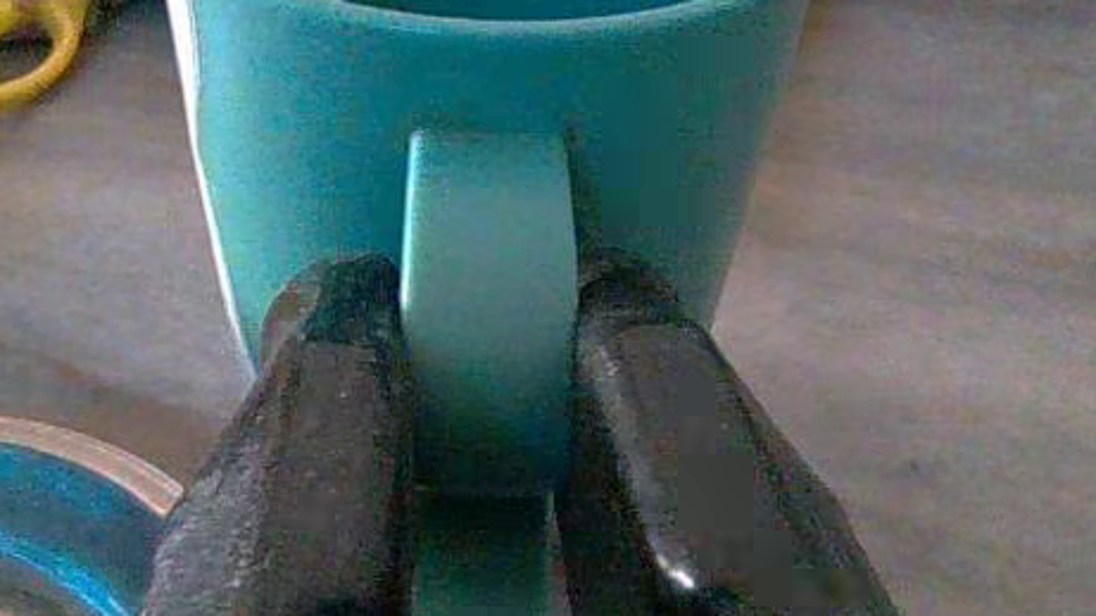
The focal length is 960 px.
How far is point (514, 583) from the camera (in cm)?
8.8
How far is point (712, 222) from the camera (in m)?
0.12
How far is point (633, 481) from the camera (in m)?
0.06
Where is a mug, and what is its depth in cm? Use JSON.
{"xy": [488, 36], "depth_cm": 8.3}
